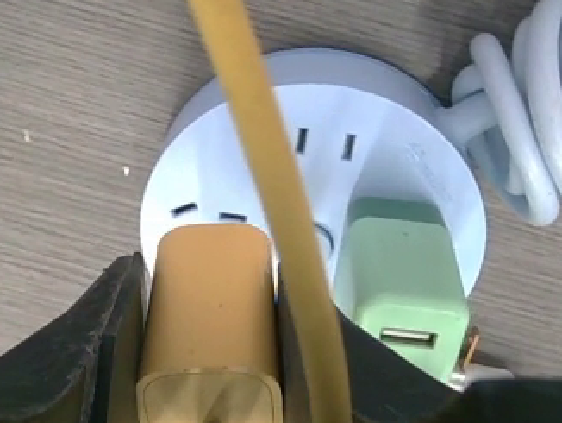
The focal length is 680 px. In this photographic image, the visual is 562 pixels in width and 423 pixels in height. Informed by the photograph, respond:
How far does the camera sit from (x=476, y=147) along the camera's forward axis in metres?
0.186

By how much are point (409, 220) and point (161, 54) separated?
88 mm

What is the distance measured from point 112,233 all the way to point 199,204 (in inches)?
2.19

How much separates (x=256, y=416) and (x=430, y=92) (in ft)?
0.382

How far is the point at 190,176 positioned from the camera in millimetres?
188

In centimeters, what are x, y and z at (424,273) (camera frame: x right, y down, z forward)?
(3.3, 1.4, 16.0)

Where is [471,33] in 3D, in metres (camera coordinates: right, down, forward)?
(0.053, -0.050, 0.193)

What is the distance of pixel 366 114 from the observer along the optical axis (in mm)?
176

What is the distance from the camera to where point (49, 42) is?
0.200 meters

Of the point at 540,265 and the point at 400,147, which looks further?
the point at 540,265

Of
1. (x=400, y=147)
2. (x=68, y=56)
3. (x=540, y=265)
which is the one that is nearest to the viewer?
(x=400, y=147)

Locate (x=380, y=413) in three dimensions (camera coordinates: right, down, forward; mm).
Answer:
(10, 20, 69)

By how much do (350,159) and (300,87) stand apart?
24 millimetres

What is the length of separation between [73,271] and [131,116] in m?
0.068

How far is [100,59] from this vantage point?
202mm

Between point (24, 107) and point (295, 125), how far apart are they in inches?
3.66

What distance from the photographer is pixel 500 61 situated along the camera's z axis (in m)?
0.164

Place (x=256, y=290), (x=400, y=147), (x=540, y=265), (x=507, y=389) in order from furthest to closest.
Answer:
(x=540, y=265), (x=400, y=147), (x=256, y=290), (x=507, y=389)

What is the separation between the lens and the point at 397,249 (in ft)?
0.546

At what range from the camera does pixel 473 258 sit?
19.4cm

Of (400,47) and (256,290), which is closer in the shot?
(256,290)

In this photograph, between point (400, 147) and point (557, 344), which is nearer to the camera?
point (400, 147)

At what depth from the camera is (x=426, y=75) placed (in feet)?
0.657
